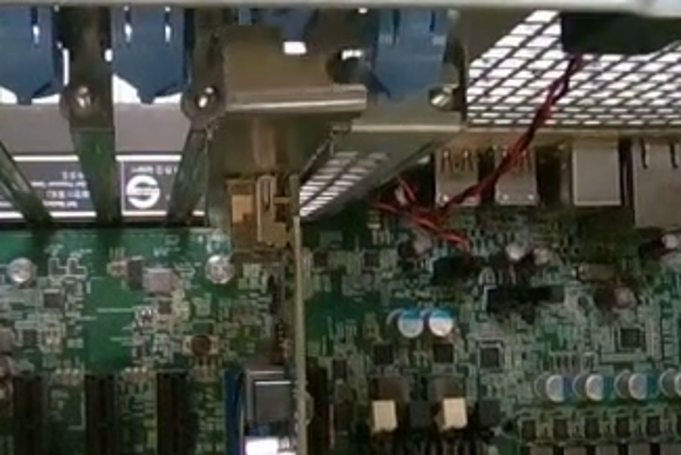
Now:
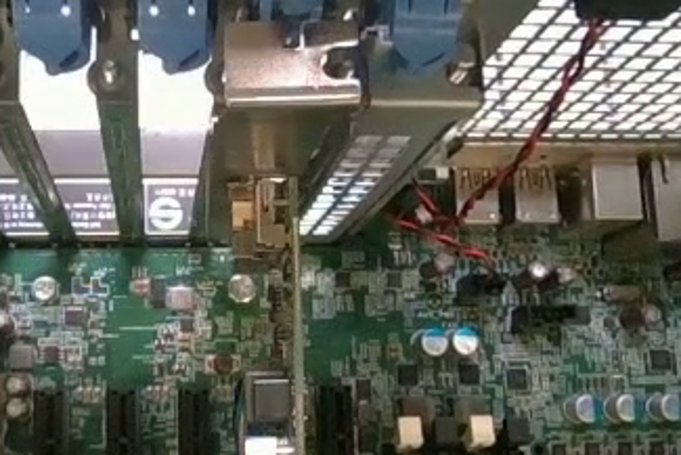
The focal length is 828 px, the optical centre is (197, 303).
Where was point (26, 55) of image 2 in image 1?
out of view
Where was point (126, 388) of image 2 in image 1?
[105, 373]
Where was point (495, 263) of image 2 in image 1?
[473, 243]
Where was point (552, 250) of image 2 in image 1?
[529, 229]
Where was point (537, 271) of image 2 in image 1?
[514, 253]
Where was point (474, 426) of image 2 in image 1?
[447, 409]
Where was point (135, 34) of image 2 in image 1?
[108, 55]
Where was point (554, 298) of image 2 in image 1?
[529, 278]
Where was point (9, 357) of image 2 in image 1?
out of view
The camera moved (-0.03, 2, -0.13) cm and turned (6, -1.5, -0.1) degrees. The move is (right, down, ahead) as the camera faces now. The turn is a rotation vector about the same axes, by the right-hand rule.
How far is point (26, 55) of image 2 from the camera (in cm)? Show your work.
In image 1: out of view, so can't triangulate
Estimated depth ≈ 13.6 cm
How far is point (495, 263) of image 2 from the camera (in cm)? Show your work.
In image 1: (473, 243)
Lens distortion: small
With the camera's turn undone = (473, 243) rotated by (-6, 1.5, 0.1) degrees = (497, 330)
Shift in y = 330 - 263 = 67 px
Pixels from centre = 330 - 303 = 27 px
Depth = (focal length × move down - pixels from centre × move ahead) / shift = (828 × 2 - 27 × (-0.13)) / 67 = (1656 - (-3.51)) / 67 = 1659.51 / 67 = 24.8 cm
